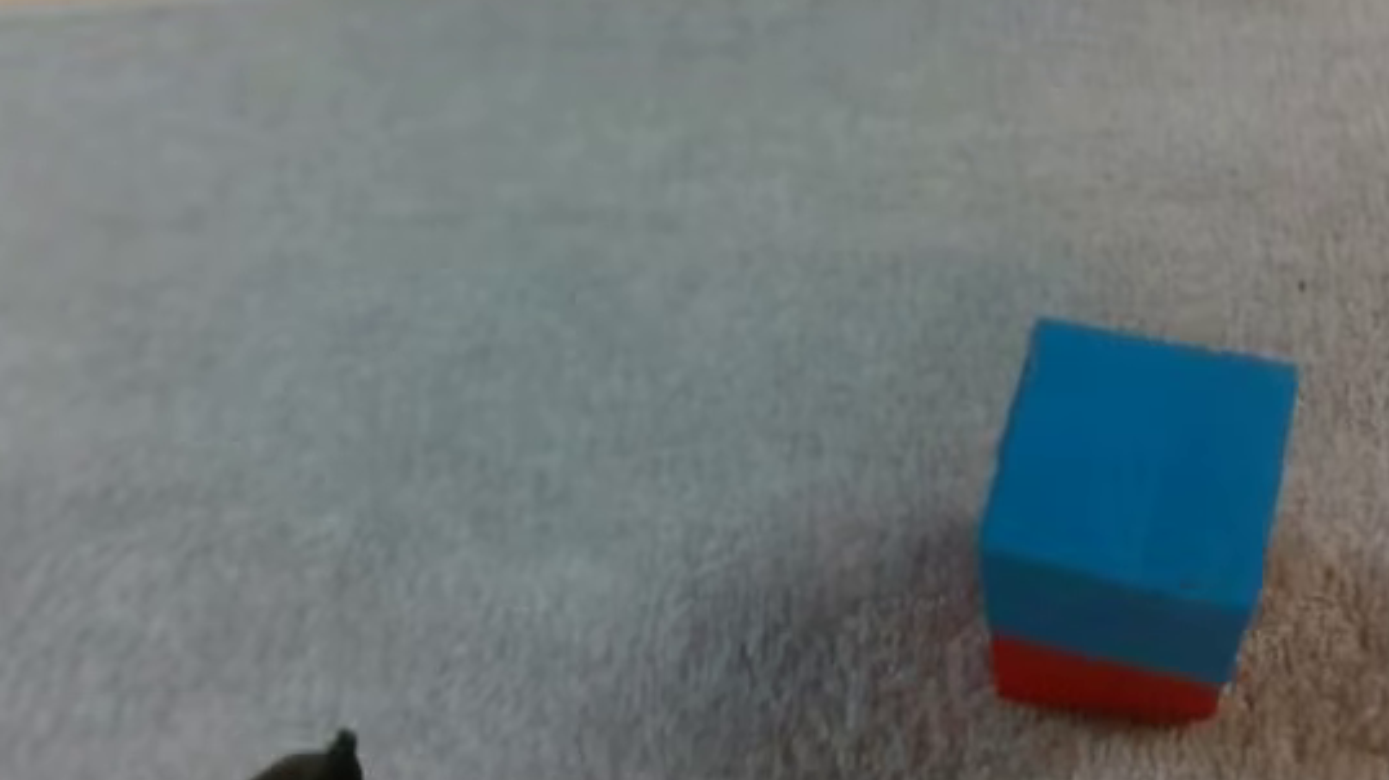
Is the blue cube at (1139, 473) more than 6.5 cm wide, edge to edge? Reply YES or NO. NO
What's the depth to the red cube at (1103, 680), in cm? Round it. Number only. 27
